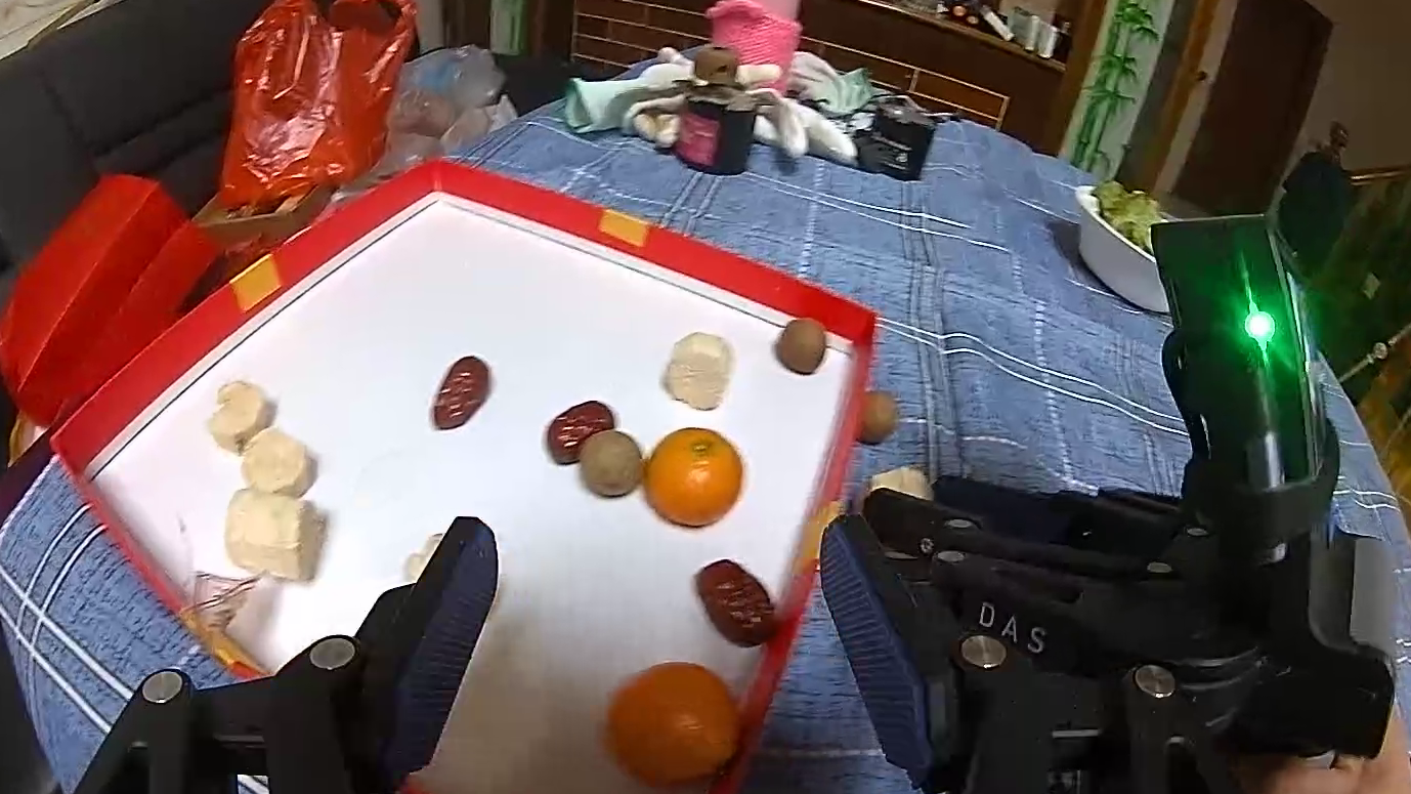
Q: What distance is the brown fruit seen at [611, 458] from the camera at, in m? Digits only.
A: 0.207
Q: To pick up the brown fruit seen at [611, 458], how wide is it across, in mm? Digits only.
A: 21
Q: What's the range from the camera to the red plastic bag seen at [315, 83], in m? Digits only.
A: 0.708
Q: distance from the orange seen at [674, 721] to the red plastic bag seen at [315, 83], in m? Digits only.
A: 0.873
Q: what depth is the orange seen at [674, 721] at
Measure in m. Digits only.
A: 0.133
